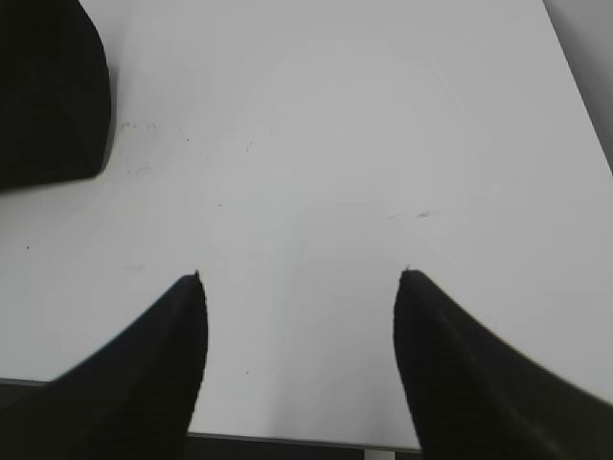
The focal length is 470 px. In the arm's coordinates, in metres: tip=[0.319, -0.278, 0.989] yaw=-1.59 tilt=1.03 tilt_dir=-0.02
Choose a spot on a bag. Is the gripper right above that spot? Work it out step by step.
Bag: at (48, 96)
Where the gripper would land: (297, 446)
Gap right in the picture ≈ -0.182 m
Gap up in the picture ≈ 0.225 m
Picture right, in the arm's axes = (cos(yaw), sin(yaw)) = (cos(-1.59), sin(-1.59)) = (-0.019, -1.000)
Picture up, in the arm's axes = (-sin(yaw), cos(yaw)) = (1.000, -0.019)
Move = gap right · picture right + gap up · picture up = -0.182 · (-0.019, -1.000) + 0.225 · (1.000, -0.019) = (0.228, 0.178) m
Target = tip + move = (0.319, -0.278) + (0.228, 0.178) = (0.547, -0.100) m
Distance to move = √(0.228² + 0.178²) = 0.289 m
Lined up (within 0.02 m)? 0.289 ≥ 0.02, so no
